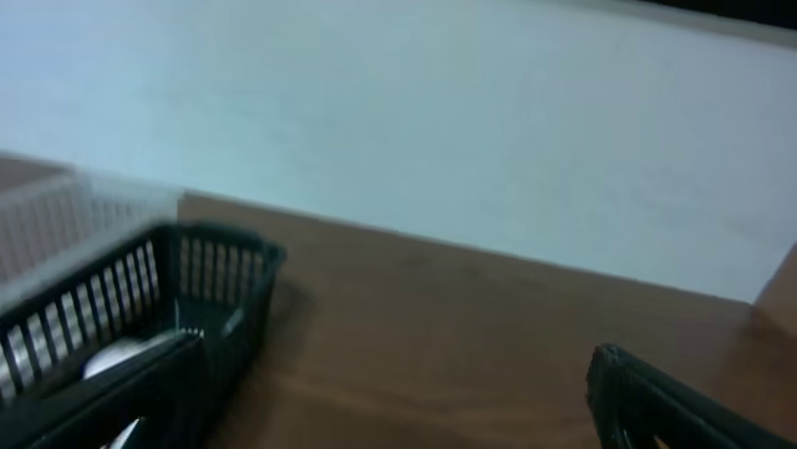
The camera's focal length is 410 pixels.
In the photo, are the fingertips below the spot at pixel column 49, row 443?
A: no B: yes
A
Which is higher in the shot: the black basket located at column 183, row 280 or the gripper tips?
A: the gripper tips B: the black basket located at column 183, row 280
B
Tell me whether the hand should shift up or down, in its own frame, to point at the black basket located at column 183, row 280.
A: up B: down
B
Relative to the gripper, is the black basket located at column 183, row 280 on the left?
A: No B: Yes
B
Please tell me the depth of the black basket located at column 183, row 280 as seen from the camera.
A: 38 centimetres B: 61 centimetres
A
